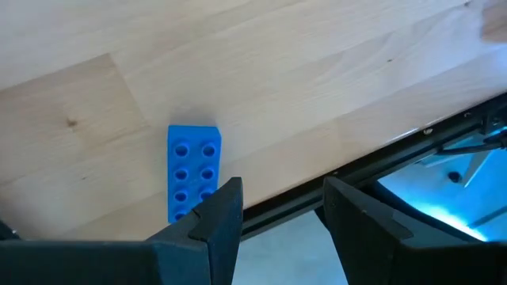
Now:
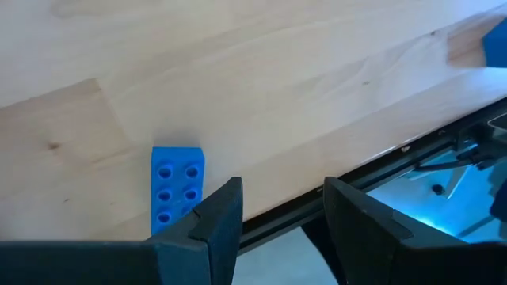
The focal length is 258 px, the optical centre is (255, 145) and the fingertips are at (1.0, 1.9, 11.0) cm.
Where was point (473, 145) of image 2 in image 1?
[503, 127]
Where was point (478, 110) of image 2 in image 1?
out of view
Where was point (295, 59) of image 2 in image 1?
[314, 34]
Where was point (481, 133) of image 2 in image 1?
out of view
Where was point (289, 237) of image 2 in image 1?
[301, 220]
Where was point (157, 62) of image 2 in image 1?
[170, 38]
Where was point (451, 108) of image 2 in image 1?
[479, 88]
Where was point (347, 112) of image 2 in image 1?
[368, 91]
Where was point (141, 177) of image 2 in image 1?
[158, 155]
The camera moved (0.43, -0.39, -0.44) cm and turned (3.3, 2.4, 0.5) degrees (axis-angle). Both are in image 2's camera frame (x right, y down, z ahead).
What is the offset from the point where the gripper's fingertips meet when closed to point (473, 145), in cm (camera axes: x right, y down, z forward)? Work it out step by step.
Match in image 1: (503, 127)
Lens distortion: small
Without the rotation = (503, 127) rotated by (-3.3, -2.4, -0.5) degrees = (482, 140)
Parallax in x = 482 − 473 = 9 px, too small to triangulate
Depth ≈ 24.8 cm
Right of the camera ≈ 21.3 cm
Down from the camera ≈ 0.0 cm
Offset = (right, down, depth) − fingertips = (21.3, 0.0, 24.8) − (1.0, 1.9, 11.0) = (20.3, -1.9, 13.8) cm
Between the fingers? no
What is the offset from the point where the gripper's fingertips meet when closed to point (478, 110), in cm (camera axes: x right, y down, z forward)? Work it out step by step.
Match in image 1: out of view, so can't triangulate
Depth ≈ 25.6 cm
Right of the camera ≈ 22.5 cm
Down from the camera ≈ -3.5 cm
Offset = (right, down, depth) − fingertips = (22.5, -3.5, 25.6) − (1.0, 1.9, 11.0) = (21.5, -5.4, 14.6) cm
Between the fingers? no
